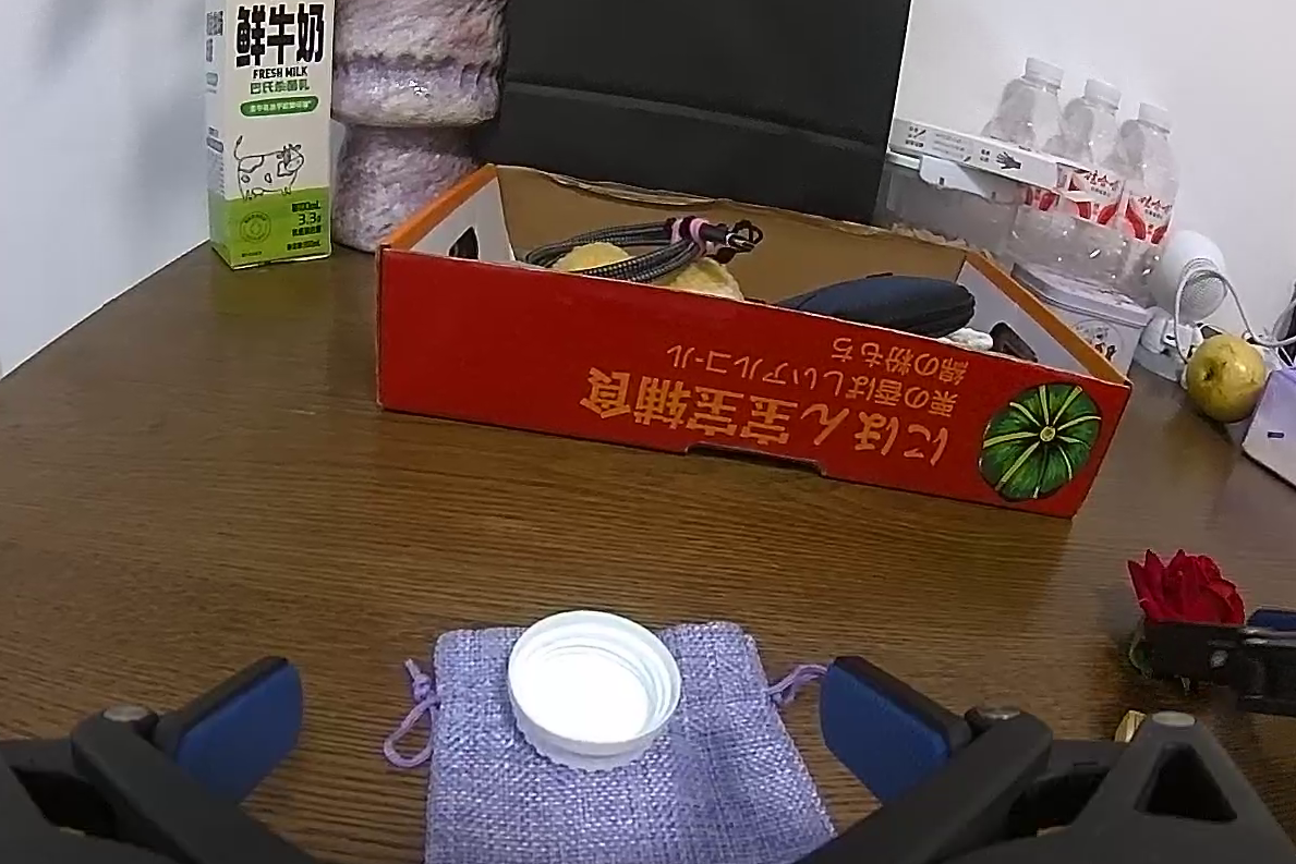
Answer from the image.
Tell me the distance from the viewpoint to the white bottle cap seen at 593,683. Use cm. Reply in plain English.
The range from the camera to the white bottle cap seen at 593,683 is 18.5 centimetres.

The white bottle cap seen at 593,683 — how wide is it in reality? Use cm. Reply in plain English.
Side to side, the width of the white bottle cap seen at 593,683 is about 4.1 centimetres.

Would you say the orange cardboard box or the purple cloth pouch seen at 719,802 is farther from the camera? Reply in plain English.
From the camera's viewpoint, the farther of the orange cardboard box and the purple cloth pouch seen at 719,802 is the orange cardboard box.

